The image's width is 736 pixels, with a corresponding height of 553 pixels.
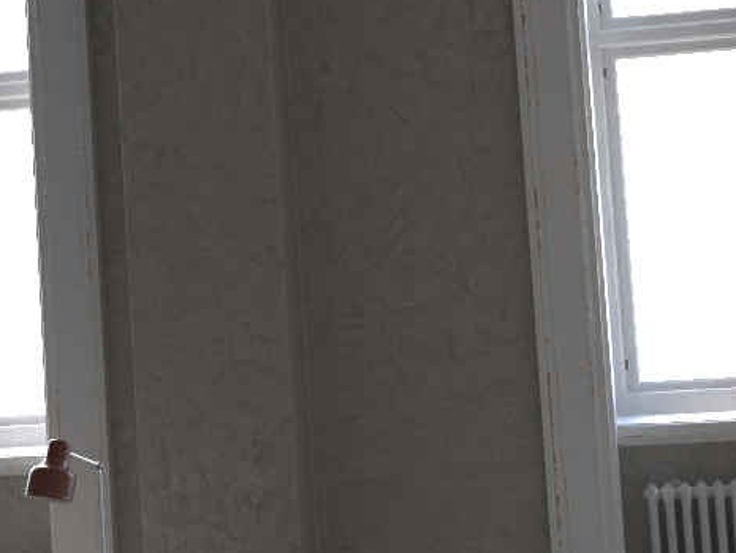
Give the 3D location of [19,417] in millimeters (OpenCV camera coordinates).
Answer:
(-1178, 473, 4868)

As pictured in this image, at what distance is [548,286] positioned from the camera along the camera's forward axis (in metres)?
4.10

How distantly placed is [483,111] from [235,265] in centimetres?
86

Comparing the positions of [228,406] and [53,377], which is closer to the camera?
[228,406]

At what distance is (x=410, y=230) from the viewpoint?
4203 mm

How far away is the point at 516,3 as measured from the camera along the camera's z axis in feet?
13.4

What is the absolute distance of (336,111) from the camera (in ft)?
13.9

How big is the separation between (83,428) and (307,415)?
2.30 ft

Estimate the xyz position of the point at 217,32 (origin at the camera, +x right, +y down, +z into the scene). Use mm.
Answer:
(-441, -715, 4095)

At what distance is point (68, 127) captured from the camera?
4.36 m

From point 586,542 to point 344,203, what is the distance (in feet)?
4.01

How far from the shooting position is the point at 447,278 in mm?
4184

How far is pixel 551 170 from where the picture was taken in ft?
13.4

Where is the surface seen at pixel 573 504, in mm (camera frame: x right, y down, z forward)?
(598, 659, 4104)

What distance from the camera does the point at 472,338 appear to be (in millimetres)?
4175

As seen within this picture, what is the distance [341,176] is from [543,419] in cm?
94

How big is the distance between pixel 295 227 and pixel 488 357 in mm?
697

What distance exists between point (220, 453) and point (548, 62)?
1485 millimetres

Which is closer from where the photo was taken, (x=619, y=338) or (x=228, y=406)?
(x=228, y=406)

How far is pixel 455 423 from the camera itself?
4.19m
